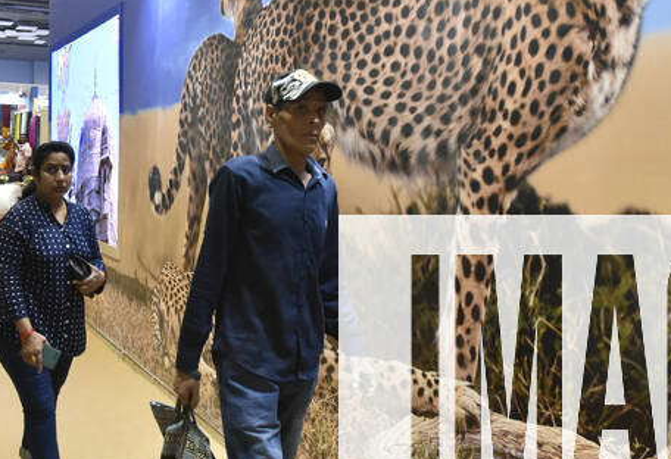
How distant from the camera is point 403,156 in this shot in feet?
8.53

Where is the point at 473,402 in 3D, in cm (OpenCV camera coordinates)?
(39, 51, 237)

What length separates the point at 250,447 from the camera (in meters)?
2.02

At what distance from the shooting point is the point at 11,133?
1110 centimetres

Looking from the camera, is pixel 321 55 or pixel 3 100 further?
pixel 3 100

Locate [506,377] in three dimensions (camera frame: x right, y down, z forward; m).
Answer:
(0.46, 0.41, 2.26)

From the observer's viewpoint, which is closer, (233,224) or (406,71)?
(233,224)

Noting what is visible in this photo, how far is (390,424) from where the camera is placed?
8.76 ft

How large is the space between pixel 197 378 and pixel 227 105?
6.36ft

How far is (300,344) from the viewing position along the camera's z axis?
206cm

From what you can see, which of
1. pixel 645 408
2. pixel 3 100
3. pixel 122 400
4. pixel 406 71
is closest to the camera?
pixel 645 408

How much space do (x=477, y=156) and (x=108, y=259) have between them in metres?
3.86

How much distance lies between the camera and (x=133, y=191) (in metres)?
4.94

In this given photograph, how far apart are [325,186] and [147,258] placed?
2.89m

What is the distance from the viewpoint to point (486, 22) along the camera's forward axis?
89.8 inches

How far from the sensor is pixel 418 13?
8.35 ft

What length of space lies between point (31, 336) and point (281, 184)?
1.17 metres

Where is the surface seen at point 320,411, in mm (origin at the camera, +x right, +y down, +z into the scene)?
(-80, 720, 3073)

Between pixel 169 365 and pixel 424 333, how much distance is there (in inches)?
92.2

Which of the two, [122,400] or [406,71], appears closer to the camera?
[406,71]

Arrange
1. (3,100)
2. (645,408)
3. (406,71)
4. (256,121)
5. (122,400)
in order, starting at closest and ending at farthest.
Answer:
(645,408) < (406,71) < (256,121) < (122,400) < (3,100)

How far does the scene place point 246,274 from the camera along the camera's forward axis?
79.5 inches

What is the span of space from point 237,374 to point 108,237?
146 inches
